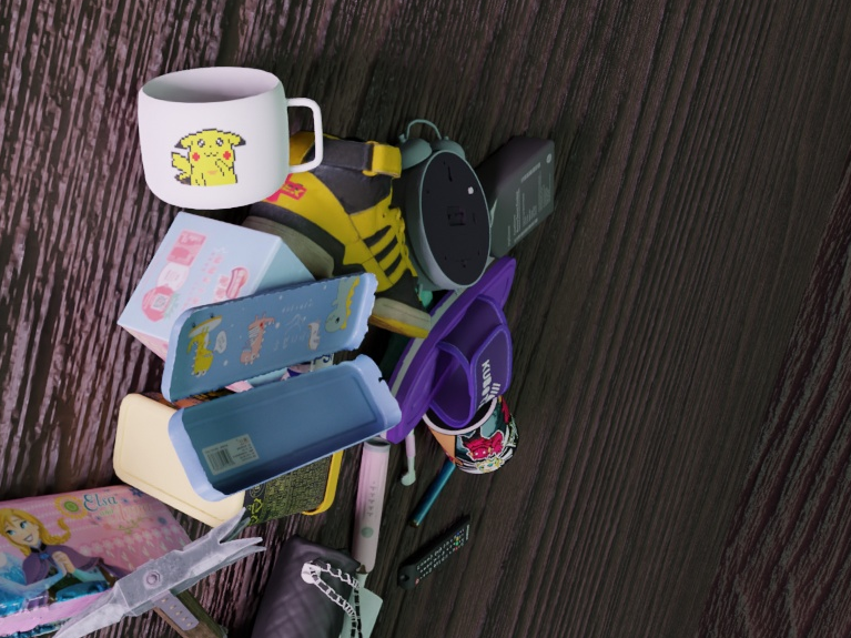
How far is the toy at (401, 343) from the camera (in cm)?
96.2
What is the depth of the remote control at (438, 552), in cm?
119.2
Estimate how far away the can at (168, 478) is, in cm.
72.1
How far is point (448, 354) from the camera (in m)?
0.952
